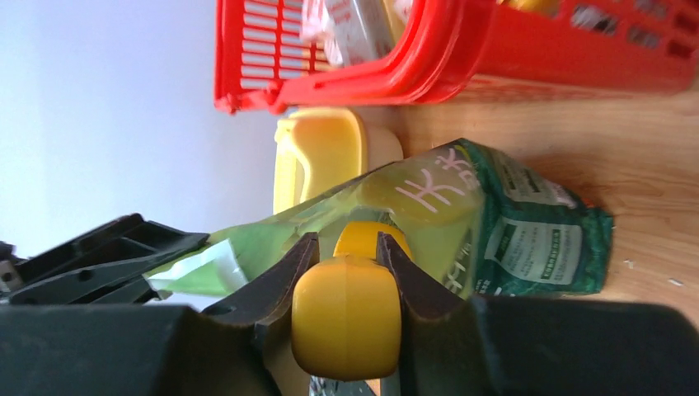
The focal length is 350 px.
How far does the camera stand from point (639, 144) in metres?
0.250

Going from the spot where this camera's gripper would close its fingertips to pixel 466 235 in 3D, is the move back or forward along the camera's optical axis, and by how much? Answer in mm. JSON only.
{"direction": "forward", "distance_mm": 54}

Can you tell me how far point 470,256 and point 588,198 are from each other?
144 millimetres

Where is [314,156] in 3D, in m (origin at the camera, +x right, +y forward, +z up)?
(-0.037, 0.424, 0.047)

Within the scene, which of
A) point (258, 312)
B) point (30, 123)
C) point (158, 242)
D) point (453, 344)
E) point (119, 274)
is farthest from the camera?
point (30, 123)

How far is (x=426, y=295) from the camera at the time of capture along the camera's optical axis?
0.080 metres

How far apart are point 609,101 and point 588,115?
0.017m

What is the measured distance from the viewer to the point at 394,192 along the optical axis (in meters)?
0.190

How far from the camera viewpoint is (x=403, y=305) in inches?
2.98

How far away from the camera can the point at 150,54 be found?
77.3 centimetres

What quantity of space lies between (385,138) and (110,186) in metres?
0.667

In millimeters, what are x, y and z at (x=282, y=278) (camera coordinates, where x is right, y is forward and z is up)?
(-17, 93, -22)

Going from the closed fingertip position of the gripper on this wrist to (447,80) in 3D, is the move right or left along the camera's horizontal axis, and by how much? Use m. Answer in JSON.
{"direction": "right", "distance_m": 0.034}

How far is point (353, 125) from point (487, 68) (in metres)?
0.344

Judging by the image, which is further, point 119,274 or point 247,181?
point 247,181

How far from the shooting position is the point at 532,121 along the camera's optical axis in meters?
0.324

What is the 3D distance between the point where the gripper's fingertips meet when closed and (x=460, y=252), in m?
0.088

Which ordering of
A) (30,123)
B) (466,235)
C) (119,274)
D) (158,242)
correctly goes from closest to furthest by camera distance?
(466,235) → (119,274) → (158,242) → (30,123)

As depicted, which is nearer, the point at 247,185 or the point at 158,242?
the point at 158,242

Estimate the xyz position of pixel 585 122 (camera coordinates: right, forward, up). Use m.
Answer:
(0.193, 0.282, 0.059)

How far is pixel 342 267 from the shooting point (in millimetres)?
84

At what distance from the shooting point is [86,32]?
2.352 ft

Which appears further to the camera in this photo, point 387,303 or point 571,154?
point 571,154

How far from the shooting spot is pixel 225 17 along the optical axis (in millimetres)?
443

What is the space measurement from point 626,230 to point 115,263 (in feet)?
1.212

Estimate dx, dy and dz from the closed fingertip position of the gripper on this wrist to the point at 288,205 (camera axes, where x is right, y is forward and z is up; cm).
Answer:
(-10.9, 55.5, 0.0)

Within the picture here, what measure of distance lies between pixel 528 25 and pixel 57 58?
90.1cm
